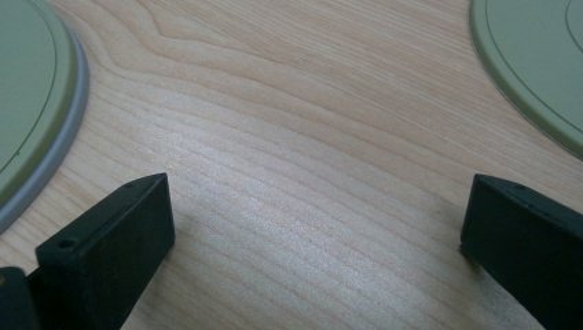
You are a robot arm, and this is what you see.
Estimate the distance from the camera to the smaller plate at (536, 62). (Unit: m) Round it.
around 0.12 m
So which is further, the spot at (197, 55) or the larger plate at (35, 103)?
the spot at (197, 55)
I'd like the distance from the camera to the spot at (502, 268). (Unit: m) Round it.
around 0.07 m
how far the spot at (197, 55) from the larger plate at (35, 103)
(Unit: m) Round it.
around 0.06 m
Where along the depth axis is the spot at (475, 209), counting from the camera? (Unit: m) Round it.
around 0.08 m
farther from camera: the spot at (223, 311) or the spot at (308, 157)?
the spot at (308, 157)
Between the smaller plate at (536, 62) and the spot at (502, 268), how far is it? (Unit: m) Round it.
around 0.10 m
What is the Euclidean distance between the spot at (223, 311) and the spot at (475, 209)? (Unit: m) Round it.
around 0.08 m
